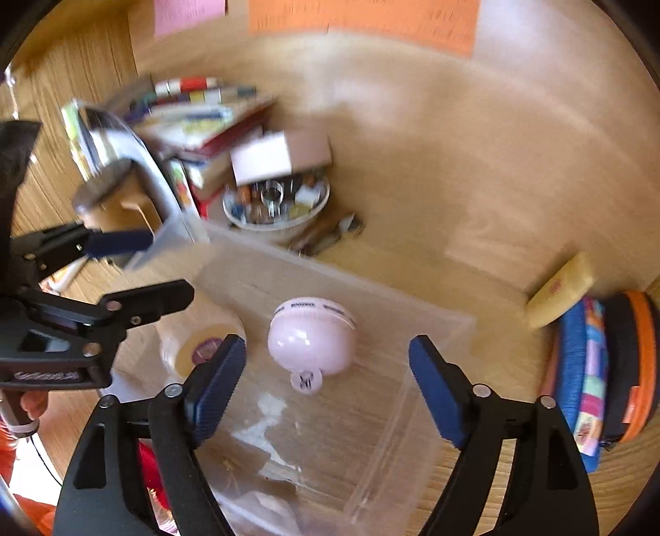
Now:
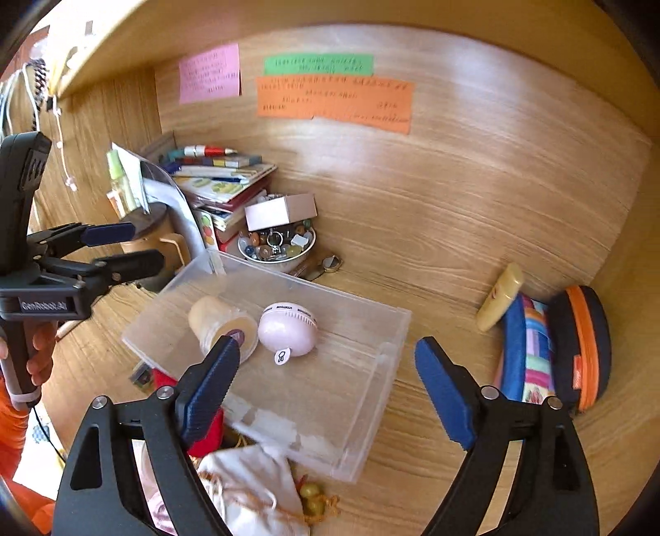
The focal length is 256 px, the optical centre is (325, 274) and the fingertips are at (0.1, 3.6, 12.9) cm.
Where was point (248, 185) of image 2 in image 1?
[235, 122]
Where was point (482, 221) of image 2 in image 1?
[553, 191]
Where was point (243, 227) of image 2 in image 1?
[229, 180]
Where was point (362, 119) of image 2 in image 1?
[401, 33]
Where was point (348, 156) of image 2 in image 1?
[379, 84]
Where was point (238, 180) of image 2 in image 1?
[220, 116]
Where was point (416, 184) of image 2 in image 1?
[475, 129]
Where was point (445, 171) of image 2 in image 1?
[517, 116]
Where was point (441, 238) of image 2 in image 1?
[500, 205]
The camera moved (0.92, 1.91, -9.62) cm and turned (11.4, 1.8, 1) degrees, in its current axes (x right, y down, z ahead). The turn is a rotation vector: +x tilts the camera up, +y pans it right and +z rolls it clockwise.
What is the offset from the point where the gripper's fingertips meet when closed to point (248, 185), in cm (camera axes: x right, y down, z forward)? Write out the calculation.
Same point in image 1: (235, 122)
Lens distortion: too large to triangulate
Depth by eye ~ 30.1 cm
Right of the camera ~ -9.8 cm
Down from the camera ~ -11.3 cm
From the fingertips = (right, down, depth) - fingertips = (-9.8, -11.3, 30.1) - (0.1, 3.6, 12.9) = (-9.9, -14.9, 17.2) cm
If I closed now, would that point be between the fingertips? no
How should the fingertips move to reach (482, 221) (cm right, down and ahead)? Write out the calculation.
Same point in image 1: (553, 191)
Lens distortion: too large to triangulate
Depth by eye ~ 26.7 cm
Right of the camera ~ 19.2 cm
Down from the camera ~ -6.5 cm
From the fingertips = (right, down, depth) - fingertips = (19.2, -6.5, 26.7) - (0.1, 3.6, 12.9) = (19.1, -10.1, 13.8) cm
If I closed now, would that point be between the fingertips? no
